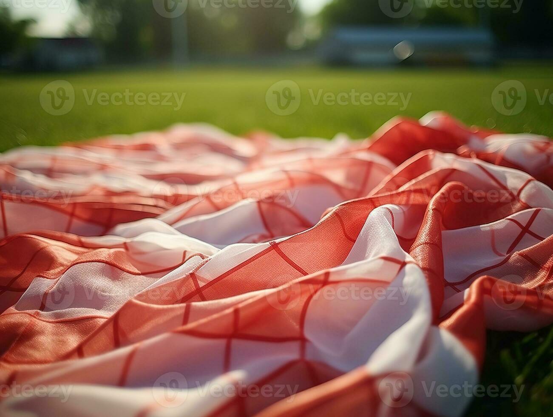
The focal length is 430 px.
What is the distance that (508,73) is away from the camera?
13.8 meters

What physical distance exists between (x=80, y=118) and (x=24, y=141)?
1652 millimetres

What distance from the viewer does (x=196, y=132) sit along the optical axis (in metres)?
2.60

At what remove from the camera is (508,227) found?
101cm

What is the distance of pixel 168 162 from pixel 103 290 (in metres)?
1.27

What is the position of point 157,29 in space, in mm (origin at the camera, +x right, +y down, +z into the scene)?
(-9354, -14081, 34188)

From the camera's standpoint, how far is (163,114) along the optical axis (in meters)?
4.78

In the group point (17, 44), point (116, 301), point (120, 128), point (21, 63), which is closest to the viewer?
point (116, 301)

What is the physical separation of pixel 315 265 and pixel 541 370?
43 cm

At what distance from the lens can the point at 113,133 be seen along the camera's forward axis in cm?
369

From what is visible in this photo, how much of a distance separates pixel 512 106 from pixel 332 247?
174 inches

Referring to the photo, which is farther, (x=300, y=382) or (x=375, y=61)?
(x=375, y=61)

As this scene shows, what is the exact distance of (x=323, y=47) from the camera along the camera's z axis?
35531mm

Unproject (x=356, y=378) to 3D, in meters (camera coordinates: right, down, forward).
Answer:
(0.10, 0.22, 0.57)

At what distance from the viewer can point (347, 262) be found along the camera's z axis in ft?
2.89

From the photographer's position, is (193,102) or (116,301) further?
(193,102)

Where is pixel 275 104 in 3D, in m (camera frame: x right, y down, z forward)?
(-0.02, -1.45, 6.06)

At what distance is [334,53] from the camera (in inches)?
1259

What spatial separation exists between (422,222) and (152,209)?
85 cm

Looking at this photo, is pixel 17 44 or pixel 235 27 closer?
pixel 17 44

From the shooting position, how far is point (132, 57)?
32969 millimetres

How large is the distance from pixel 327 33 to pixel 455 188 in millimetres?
42722

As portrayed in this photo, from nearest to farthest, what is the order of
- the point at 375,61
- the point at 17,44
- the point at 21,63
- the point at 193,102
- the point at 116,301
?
the point at 116,301
the point at 193,102
the point at 17,44
the point at 21,63
the point at 375,61
